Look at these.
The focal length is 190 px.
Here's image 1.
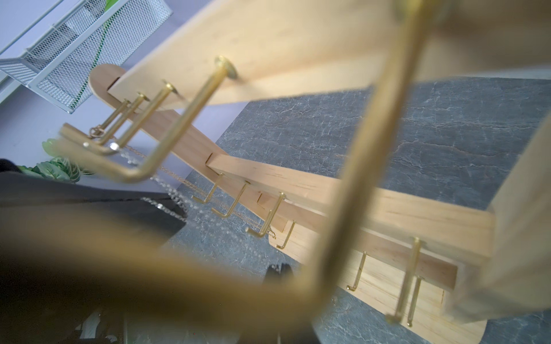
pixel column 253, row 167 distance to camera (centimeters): 15.5
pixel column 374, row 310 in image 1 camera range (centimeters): 21.2
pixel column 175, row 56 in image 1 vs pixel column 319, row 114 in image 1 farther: pixel column 319, row 114 in image 1
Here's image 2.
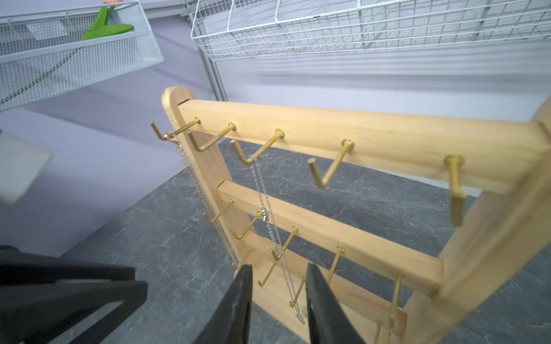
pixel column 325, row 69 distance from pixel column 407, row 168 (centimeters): 40.6
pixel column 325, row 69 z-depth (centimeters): 43.5
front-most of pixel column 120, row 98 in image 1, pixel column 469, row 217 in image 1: pixel column 469, row 217 in image 1
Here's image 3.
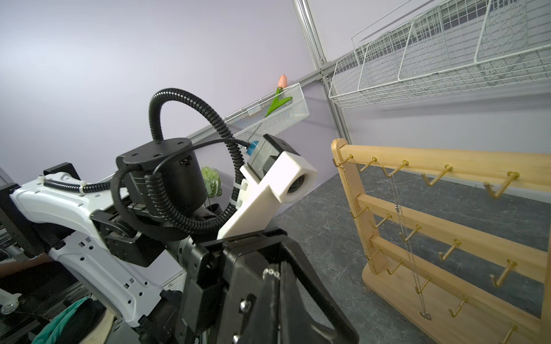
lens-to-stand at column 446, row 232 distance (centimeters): 21.9
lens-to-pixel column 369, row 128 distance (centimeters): 72.1
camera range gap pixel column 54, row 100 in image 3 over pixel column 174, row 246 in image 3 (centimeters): 35.3
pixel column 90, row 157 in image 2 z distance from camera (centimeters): 47.6
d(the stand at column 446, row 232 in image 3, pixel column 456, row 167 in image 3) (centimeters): 8.7
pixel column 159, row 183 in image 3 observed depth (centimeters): 14.1
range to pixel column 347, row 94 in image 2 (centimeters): 43.0
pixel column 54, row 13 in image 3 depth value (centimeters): 49.8
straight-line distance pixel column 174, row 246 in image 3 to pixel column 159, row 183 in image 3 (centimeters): 6.1
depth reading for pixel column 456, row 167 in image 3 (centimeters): 17.7
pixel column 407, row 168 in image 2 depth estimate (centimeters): 8.9
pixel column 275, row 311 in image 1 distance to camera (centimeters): 6.1
